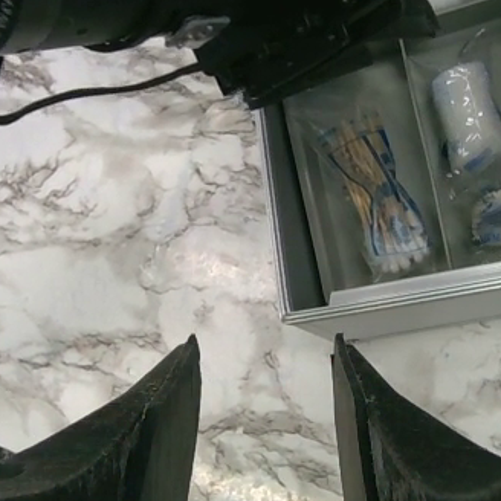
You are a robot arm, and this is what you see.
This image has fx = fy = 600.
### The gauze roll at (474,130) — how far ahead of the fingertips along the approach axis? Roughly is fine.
18 cm

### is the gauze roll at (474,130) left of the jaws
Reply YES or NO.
NO

